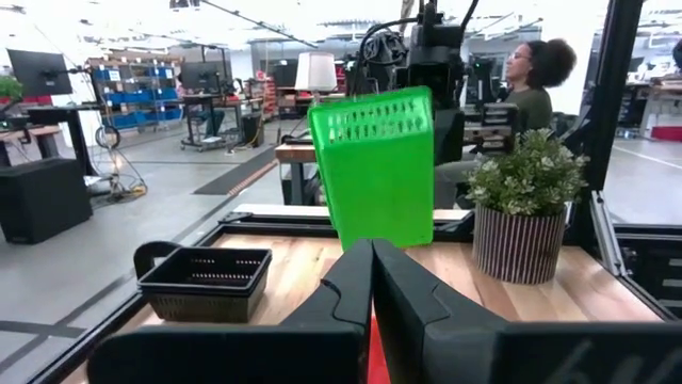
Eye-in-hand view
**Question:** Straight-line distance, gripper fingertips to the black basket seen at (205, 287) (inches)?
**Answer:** approx. 15.6 inches

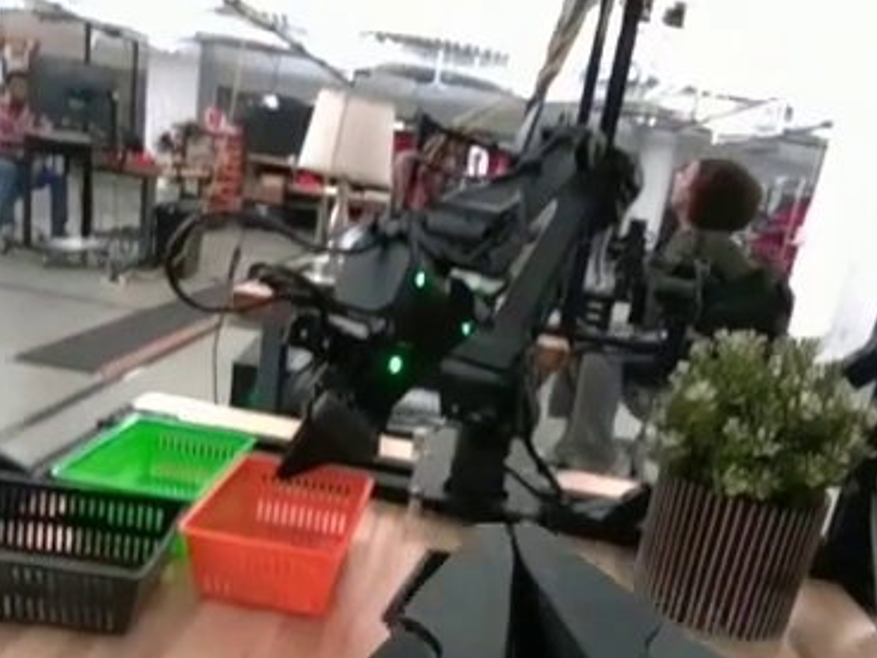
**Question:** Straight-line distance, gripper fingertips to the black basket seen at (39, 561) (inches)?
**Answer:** approx. 17.2 inches

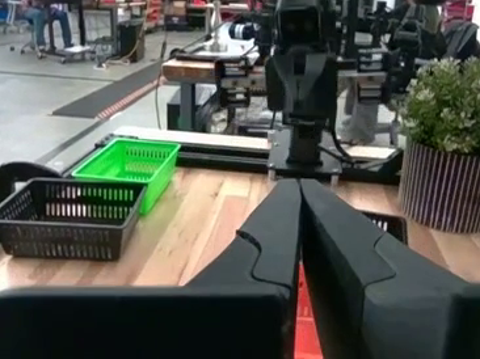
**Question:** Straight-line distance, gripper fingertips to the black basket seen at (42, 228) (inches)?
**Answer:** approx. 17.6 inches

